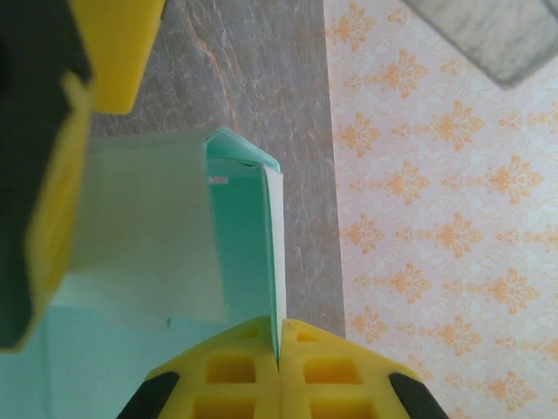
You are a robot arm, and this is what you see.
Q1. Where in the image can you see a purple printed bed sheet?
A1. not in view

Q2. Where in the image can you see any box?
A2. 175,227

